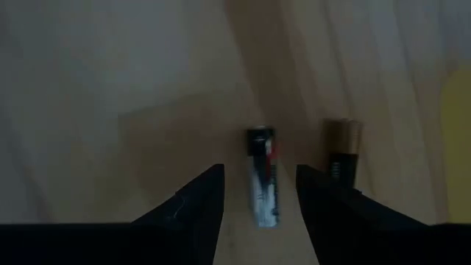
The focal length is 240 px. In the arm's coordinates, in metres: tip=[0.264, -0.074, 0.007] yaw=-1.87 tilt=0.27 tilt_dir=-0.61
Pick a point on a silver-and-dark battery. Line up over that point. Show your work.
Silver-and-dark battery: at (263, 177)
Spot straight below the gripper: (257, 168)
Offset right in the picture ≈ 0.002 m
Offset up in the picture ≈ -0.004 m
Picture right, in the arm's axes = (cos(yaw), sin(yaw)) = (cos(-1.87), sin(-1.87)) = (-0.295, -0.956)
Picture up, in the arm's axes = (-sin(yaw), cos(yaw)) = (0.956, -0.295)
Move = offset right · picture right + offset up · picture up = 0.002 · (-0.295, -0.956) + (-0.004) · (0.956, -0.295) = (-0.004, -0.001) m
Target = tip + move = (0.264, -0.074) + (-0.004, -0.001) = (0.260, -0.075) m
Length of the move = √((-0.004)² + (-0.001)²) = 0.004 m
Lined up before the move (within 0.02 m)? 0.004 < 0.02, so yes
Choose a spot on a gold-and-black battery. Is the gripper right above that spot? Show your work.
Gold-and-black battery: at (341, 159)
Spot straight below the gripper: (257, 168)
Offset right in the picture ≈ 0.043 m
Offset up in the picture ≈ 0.005 m
Picture right, in the arm's axes = (cos(yaw), sin(yaw)) = (cos(-1.87), sin(-1.87)) = (-0.295, -0.956)
Picture up, in the arm's axes = (-sin(yaw), cos(yaw)) = (0.956, -0.295)
Move = offset right · picture right + offset up · picture up = 0.043 · (-0.295, -0.956) + 0.005 · (0.956, -0.295) = (-0.008, -0.043) m
Target = tip + move = (0.264, -0.074) + (-0.008, -0.043) = (0.256, -0.117) m
Length of the move = √((-0.008)² + (-0.043)²) = 0.044 m
Lined up (within 0.02 m)? 0.044 ≥ 0.02, so no
